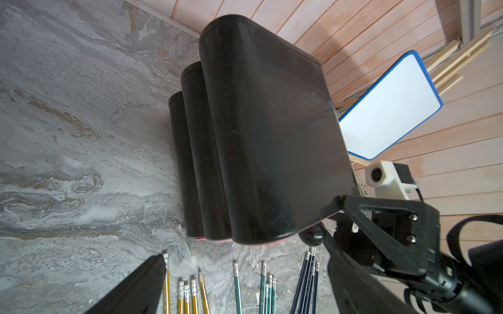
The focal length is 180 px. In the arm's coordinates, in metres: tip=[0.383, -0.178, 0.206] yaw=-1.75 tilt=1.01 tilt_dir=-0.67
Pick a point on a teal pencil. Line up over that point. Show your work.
Teal pencil: at (264, 264)
Spot straight below the gripper: (161, 245)
Gap right in the image: about 0.184 m
Gap up in the image: about -0.036 m
Image right, in the arm's axes = (cos(yaw), sin(yaw)) = (cos(-1.75), sin(-1.75)) = (-0.178, -0.984)
Image up, in the arm's axes = (-sin(yaw), cos(yaw)) = (0.984, -0.178)
Move = gap right * image right + gap up * image up = 0.184 * (-0.178, -0.984) + (-0.036) * (0.984, -0.178) = (-0.068, -0.175) m
Target = tip + move = (0.383, -0.178) + (-0.068, -0.175) = (0.315, -0.353) m
Distance to move = sqrt((-0.068)^2 + (-0.175)^2) = 0.188 m
Lined up already (within 0.02 m)? 0.188 >= 0.02, so no
